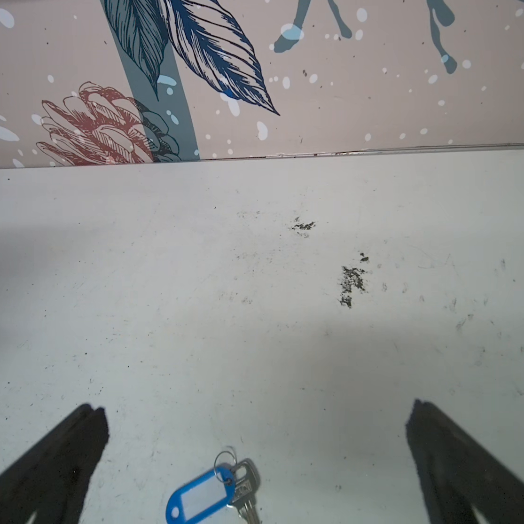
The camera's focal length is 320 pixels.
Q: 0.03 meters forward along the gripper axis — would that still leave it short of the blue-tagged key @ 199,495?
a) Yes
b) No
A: a
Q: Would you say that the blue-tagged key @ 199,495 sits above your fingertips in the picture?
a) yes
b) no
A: b
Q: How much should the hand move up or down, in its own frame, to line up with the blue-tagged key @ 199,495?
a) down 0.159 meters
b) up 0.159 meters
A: a
